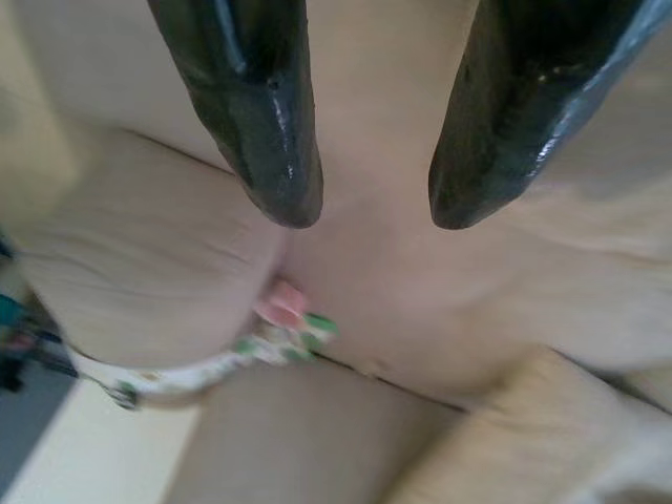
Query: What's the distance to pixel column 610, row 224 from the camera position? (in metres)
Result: 0.368 metres
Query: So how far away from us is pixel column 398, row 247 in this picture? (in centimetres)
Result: 48.8 centimetres
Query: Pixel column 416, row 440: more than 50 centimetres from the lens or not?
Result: Yes
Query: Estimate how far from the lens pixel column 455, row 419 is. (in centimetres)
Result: 87.9 centimetres
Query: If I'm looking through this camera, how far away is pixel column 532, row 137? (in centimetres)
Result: 6.1 centimetres
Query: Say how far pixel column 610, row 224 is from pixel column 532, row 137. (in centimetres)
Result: 37.2 centimetres
